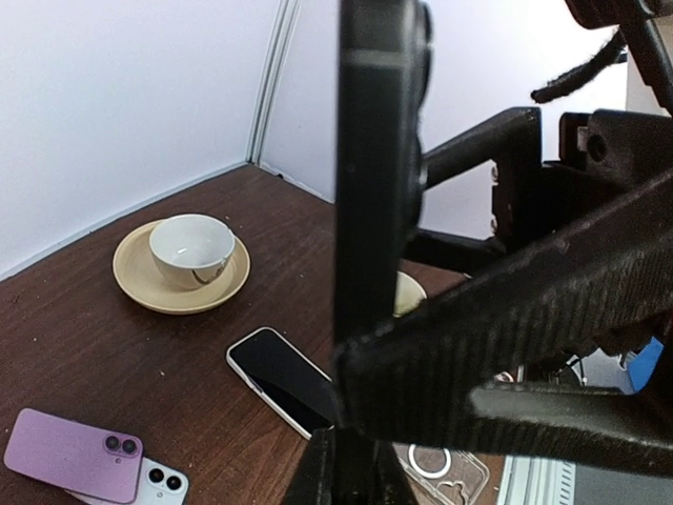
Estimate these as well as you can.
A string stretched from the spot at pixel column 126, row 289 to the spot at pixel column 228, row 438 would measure 22.7 cm.
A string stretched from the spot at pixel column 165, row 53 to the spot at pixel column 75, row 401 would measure 53.2 cm.
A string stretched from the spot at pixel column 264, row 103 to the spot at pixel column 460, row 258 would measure 78.9 cm.
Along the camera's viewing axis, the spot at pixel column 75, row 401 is 28.3 cm out.
